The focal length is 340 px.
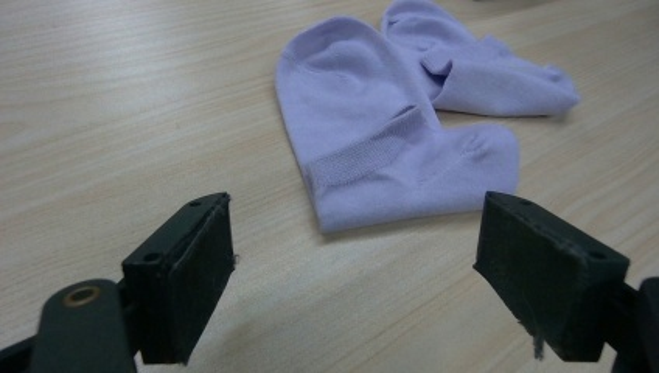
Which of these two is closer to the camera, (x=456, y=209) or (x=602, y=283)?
(x=602, y=283)

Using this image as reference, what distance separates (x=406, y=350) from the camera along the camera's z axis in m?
0.121

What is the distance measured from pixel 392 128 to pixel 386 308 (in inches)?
3.21

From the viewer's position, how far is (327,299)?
128 mm

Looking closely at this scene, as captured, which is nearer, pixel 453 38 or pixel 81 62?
pixel 81 62

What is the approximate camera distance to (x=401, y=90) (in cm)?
20.5

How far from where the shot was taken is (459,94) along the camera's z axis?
19.7 centimetres

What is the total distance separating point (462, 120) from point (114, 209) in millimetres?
185

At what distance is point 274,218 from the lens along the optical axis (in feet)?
0.475

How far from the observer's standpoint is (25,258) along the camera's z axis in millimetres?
122

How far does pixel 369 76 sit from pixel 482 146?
8.2cm

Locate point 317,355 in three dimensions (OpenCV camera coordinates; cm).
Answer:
(-0.4, 5.8, 11.6)

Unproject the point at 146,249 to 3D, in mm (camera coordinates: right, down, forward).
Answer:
(-36, 13, 67)

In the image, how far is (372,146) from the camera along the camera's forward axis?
157 mm

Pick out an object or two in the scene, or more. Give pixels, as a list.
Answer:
- ribbed cuff band (366, 153)

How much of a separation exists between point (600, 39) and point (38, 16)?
413 millimetres

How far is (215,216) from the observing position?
0.085 m

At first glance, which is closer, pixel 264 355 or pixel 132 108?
pixel 264 355
